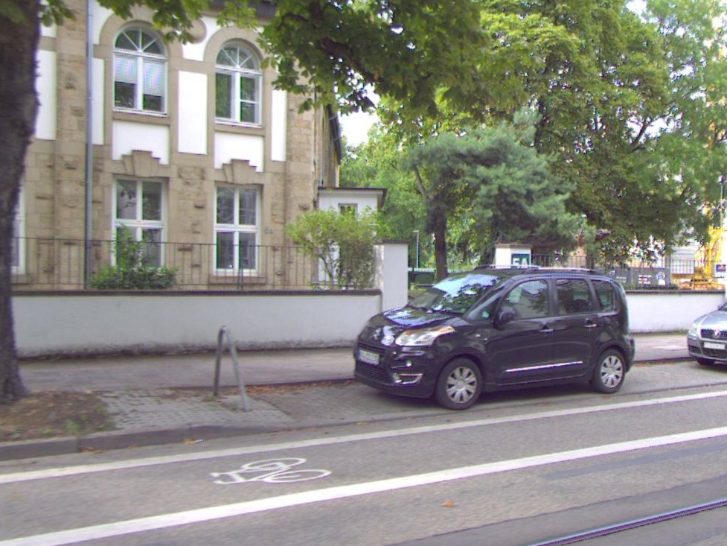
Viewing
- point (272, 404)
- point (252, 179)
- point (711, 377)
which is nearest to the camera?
point (272, 404)

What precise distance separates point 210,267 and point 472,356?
11161 millimetres

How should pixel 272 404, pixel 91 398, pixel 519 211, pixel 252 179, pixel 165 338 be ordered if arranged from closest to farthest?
pixel 91 398 < pixel 272 404 < pixel 165 338 < pixel 252 179 < pixel 519 211

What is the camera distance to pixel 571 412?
788 cm

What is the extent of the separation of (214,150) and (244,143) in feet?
2.68

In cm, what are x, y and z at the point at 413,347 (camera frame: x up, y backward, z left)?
(-82, -830, -58)

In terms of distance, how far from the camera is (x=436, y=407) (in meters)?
8.48

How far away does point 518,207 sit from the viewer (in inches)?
833

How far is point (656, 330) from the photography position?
16.4m

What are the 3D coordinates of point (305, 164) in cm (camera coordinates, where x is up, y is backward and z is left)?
(278, -1963, 152)

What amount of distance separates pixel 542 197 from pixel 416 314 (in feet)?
41.5

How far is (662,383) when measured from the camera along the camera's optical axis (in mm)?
10157

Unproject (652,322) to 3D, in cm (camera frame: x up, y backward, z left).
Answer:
(-116, -1744, -702)

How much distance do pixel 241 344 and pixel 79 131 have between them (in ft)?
24.8

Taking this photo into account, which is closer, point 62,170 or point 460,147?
point 62,170

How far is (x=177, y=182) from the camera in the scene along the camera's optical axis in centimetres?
1807

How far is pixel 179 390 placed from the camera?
28.4ft

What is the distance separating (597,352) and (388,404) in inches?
126

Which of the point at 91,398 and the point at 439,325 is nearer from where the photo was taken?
the point at 91,398

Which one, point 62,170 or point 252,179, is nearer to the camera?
point 62,170

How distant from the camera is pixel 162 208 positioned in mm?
18043

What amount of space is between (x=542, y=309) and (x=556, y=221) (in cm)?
1093

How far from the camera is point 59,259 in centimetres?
1677
